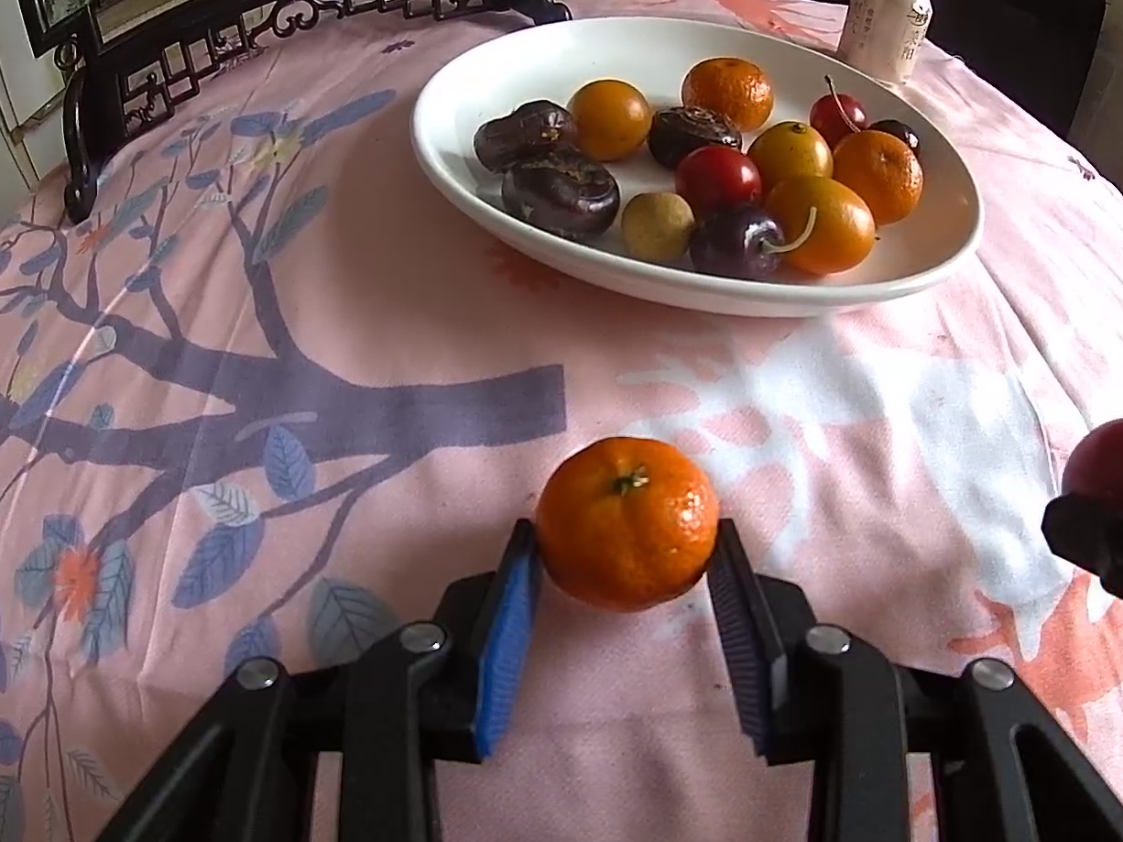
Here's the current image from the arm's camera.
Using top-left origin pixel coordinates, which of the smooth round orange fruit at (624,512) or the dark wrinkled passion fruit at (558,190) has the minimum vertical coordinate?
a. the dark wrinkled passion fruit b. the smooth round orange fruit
a
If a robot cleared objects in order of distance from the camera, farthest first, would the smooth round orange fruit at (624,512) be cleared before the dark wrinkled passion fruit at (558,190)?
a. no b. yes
a
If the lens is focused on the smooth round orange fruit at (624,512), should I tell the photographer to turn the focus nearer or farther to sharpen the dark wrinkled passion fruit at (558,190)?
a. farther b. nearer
a
